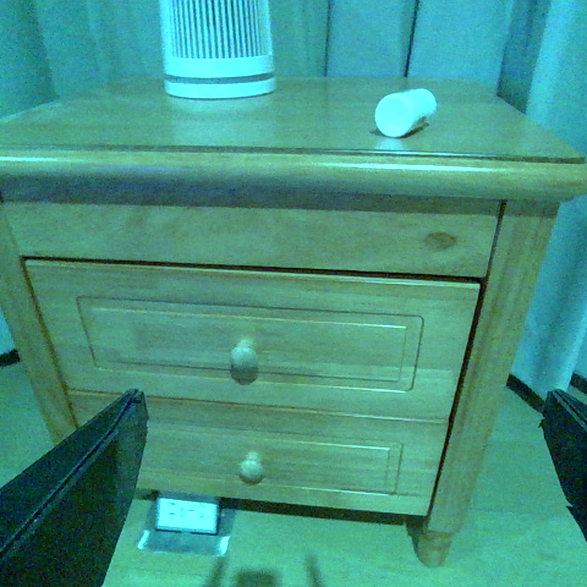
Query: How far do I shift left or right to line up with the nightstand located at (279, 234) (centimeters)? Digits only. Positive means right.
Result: -2.6
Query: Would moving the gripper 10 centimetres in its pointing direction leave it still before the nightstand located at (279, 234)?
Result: Yes
